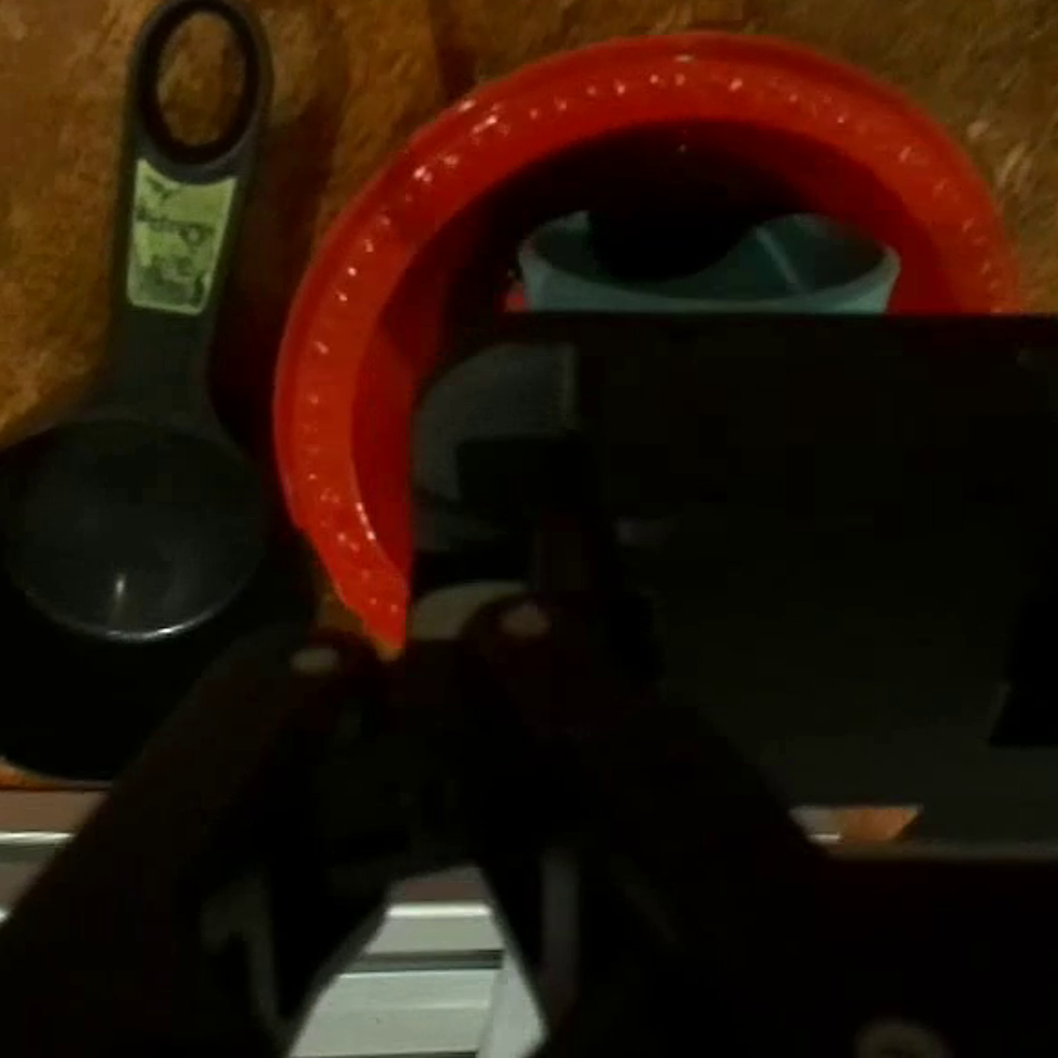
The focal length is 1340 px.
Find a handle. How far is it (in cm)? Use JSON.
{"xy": [174, 211], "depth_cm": 23.5}
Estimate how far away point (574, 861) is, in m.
0.100
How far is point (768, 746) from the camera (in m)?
0.153
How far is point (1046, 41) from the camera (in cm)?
28.9
